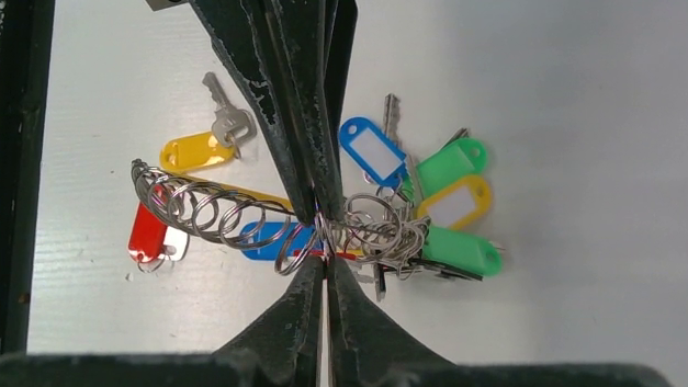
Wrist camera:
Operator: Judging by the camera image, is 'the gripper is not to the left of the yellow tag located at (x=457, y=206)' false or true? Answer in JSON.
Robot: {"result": "false"}
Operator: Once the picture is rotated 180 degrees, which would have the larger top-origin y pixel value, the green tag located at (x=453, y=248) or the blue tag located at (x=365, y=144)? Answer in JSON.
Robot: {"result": "the blue tag"}
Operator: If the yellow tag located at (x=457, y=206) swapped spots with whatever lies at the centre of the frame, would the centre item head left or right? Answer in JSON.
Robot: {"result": "right"}
